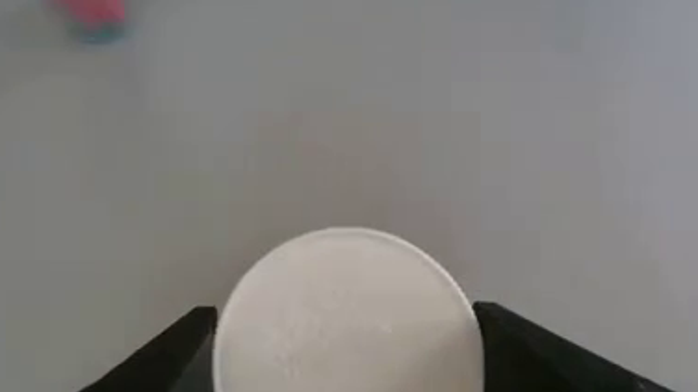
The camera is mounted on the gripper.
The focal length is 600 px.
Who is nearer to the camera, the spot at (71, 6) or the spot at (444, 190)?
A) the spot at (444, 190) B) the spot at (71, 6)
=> B
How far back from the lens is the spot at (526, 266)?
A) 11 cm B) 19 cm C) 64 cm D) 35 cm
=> B
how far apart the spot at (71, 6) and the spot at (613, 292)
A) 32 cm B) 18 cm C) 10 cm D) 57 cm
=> B
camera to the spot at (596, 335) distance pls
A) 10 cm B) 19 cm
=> B
